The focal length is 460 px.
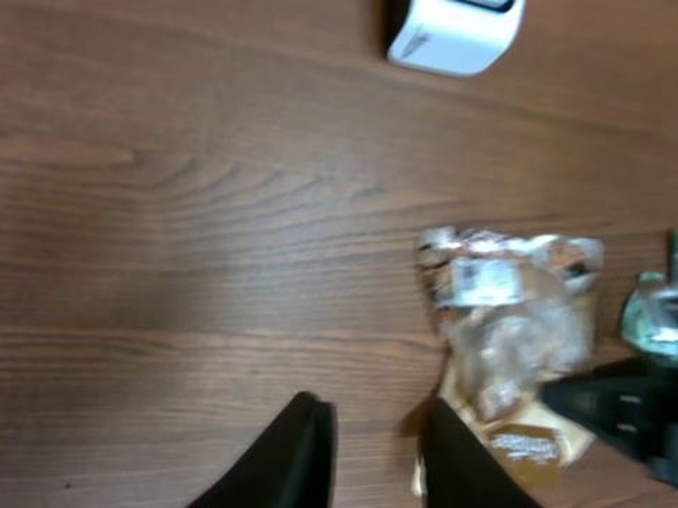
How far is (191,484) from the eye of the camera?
33.3 centimetres

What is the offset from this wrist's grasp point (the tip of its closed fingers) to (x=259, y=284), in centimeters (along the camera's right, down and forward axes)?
(-6.4, -1.1, 25.1)

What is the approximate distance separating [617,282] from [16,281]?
511 millimetres

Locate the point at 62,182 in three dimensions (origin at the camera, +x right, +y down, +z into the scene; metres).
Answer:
(-0.179, -0.046, 0.310)

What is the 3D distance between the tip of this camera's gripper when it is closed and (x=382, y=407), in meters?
0.295

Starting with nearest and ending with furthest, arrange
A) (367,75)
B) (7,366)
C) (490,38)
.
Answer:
1. (7,366)
2. (490,38)
3. (367,75)

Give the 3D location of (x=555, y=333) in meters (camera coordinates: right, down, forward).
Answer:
(0.200, 0.074, 0.409)

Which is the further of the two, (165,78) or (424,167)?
(424,167)

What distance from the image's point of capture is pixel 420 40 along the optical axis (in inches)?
13.32

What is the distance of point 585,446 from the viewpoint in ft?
1.433

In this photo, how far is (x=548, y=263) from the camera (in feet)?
1.383

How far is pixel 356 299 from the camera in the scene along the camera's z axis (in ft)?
1.207

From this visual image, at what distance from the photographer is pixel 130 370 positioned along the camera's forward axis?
322mm

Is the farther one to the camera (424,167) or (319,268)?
(424,167)

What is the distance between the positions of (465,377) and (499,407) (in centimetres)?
3.7

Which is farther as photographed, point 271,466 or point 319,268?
point 319,268

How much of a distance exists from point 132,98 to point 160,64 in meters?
0.031

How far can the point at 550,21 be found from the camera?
1.389 ft

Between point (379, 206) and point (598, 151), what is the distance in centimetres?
24.5

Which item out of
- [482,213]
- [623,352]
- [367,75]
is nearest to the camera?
[367,75]

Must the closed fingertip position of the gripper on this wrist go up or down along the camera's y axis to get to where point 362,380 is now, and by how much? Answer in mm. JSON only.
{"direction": "down", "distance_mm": 68}

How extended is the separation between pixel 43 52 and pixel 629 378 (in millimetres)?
467

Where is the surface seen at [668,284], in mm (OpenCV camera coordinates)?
(357, 33, 469)

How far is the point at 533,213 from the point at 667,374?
0.562ft

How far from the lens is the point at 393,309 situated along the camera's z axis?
1.237ft

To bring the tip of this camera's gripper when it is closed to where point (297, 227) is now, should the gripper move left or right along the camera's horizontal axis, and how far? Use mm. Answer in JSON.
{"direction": "left", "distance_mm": 37}

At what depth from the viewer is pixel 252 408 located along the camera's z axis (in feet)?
1.131
